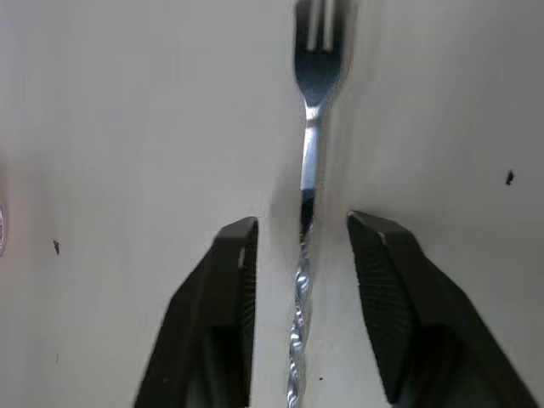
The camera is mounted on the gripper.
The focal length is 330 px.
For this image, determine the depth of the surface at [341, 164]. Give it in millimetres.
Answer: ~100 millimetres
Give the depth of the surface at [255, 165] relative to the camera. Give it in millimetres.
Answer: ~111 millimetres
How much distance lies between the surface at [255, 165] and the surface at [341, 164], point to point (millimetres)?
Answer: ~28 millimetres
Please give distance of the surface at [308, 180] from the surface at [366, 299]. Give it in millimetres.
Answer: ~39 millimetres
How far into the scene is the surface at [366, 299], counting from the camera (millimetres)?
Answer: ~84 millimetres
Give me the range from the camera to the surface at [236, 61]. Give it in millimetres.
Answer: ~109 millimetres
